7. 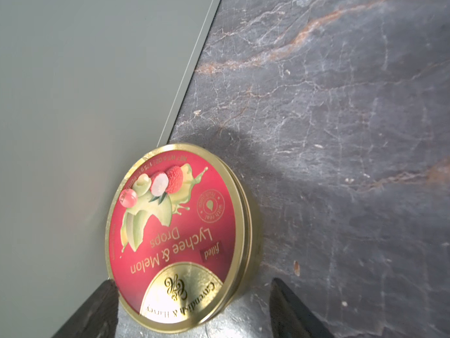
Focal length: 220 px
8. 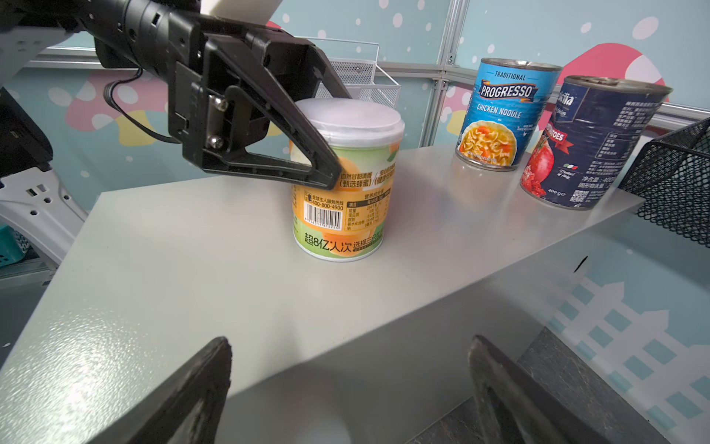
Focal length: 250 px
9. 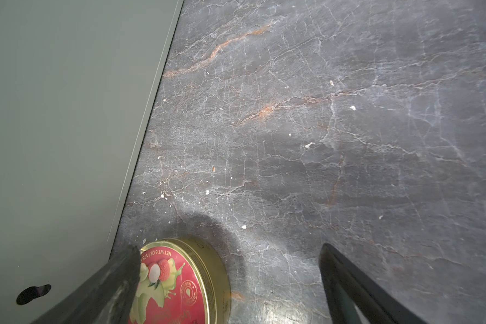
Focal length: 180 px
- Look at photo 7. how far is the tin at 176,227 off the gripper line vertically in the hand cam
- Up 0.5 cm.
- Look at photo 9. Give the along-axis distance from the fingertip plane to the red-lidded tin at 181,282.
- ~2.8 cm.
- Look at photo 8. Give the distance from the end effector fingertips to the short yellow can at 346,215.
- ~7.8 cm.
